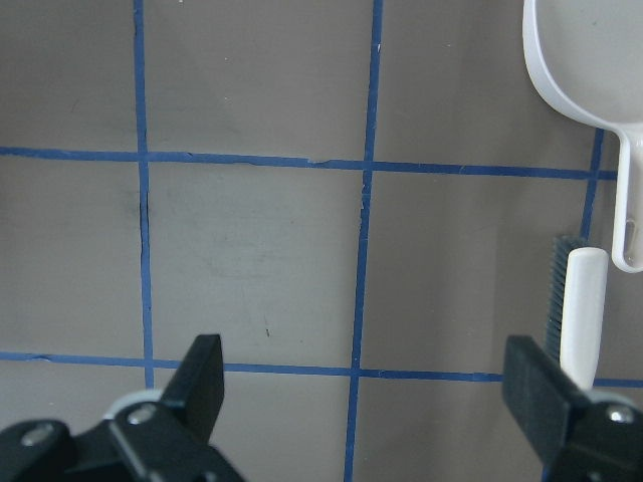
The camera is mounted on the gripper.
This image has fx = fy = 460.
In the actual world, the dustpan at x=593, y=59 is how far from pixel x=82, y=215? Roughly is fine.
56 centimeters
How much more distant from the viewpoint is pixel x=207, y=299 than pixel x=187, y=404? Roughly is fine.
41 centimeters
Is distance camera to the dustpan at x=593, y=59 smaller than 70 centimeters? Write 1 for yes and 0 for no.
1
